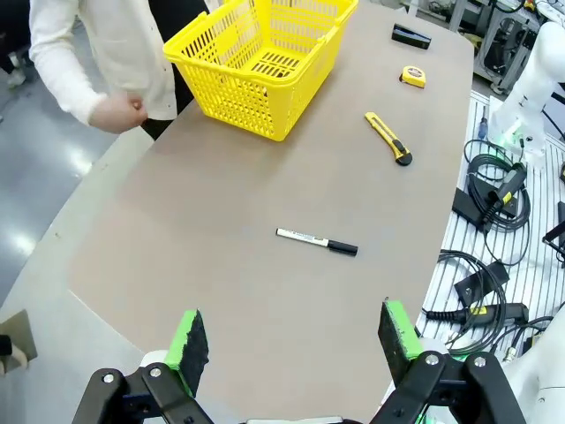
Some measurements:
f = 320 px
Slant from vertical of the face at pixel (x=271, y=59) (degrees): 88 deg
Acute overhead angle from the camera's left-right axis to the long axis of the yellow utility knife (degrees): 65 deg
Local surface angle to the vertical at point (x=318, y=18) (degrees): 13 deg
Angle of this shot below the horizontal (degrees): 63 deg
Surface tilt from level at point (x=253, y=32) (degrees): 83 deg
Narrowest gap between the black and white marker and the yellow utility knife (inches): 8in
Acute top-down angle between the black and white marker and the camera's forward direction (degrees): 71 deg
